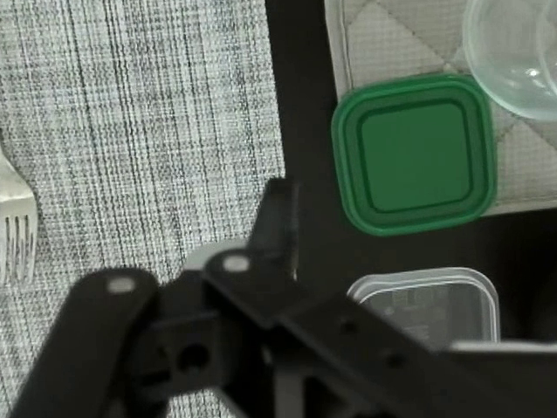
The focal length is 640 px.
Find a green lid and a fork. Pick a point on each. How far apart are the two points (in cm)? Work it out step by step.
Green lid: at (412, 123), depth ≈ 35.1 cm
Fork: at (16, 203), depth ≈ 36.1 cm
Offset in the image plane ≈ 22.7 cm
Depth offset = 36.1 − 35.1 = 1.0 cm
Straight-line distance = √(offset in the image plane² + depth offset²) = √(22.7² + 1.0²) = 22.7 cm
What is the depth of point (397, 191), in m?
0.360
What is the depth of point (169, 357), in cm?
11.1
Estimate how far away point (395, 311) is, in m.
0.372
